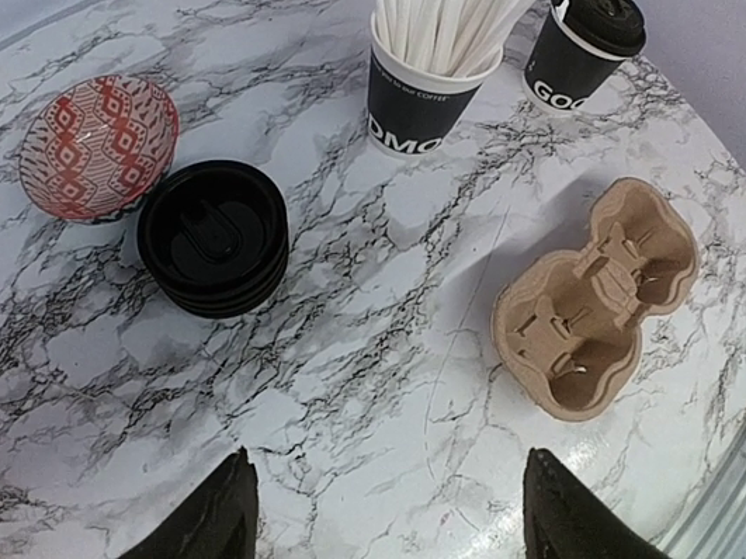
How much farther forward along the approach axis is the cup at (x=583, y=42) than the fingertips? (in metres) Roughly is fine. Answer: 0.30 m
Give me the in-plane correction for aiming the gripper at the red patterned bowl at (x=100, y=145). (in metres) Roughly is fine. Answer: left 0.22 m, then up 0.02 m
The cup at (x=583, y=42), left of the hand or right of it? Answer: right
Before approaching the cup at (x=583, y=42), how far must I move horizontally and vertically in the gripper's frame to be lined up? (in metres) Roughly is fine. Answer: right 0.15 m, then up 0.08 m
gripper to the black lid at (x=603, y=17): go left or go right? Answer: right
